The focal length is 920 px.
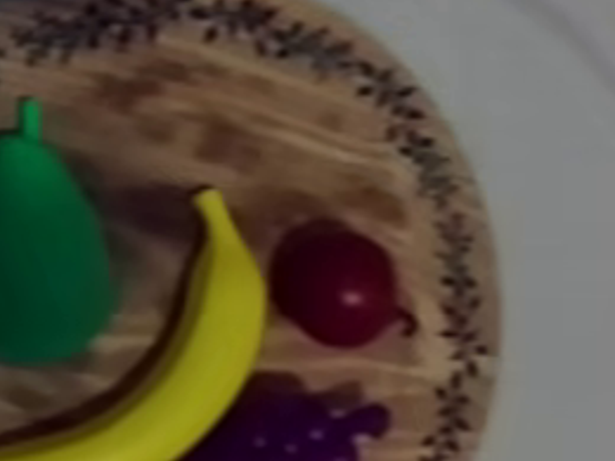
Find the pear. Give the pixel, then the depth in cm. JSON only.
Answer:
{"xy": [24, 263], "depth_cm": 29.7}

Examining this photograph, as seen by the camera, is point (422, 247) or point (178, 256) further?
point (422, 247)

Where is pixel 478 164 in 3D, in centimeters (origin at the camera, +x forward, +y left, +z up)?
(43.3, -8.2, 3.2)

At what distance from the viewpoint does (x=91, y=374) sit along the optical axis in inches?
13.79

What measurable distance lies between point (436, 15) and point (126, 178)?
6.57 inches

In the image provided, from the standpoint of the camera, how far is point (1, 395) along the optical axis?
334 mm

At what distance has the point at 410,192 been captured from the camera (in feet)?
1.34

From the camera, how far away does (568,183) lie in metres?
0.46

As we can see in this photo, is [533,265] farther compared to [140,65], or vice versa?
[533,265]

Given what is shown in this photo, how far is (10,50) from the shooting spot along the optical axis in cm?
32.9

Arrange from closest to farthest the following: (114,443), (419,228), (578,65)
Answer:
1. (114,443)
2. (419,228)
3. (578,65)

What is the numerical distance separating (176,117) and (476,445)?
207 mm

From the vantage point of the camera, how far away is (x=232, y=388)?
34.1 centimetres

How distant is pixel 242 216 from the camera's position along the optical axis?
0.38 m

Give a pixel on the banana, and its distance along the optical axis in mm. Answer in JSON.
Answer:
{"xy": [145, 393], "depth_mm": 334}

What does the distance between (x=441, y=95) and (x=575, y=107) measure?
0.285 ft

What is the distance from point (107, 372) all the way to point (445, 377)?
0.516 ft

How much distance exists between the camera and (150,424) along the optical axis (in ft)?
1.07

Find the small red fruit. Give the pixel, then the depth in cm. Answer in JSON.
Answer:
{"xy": [334, 282], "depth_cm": 35.7}

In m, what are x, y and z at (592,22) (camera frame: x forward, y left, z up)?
(0.466, -0.153, 0.111)
